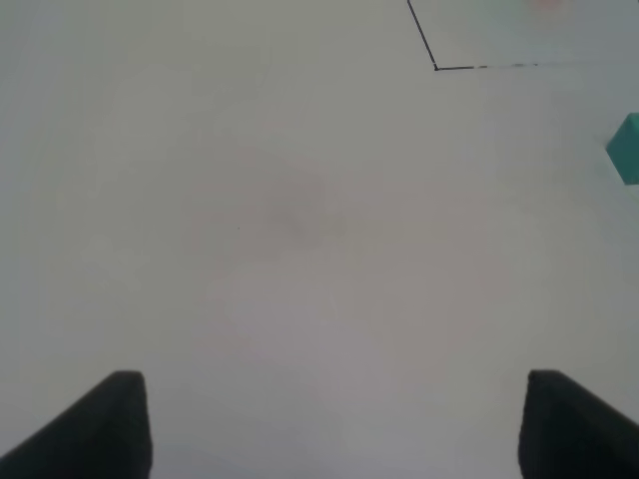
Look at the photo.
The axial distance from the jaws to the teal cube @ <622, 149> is 14.0 in.
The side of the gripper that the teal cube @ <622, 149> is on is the right.
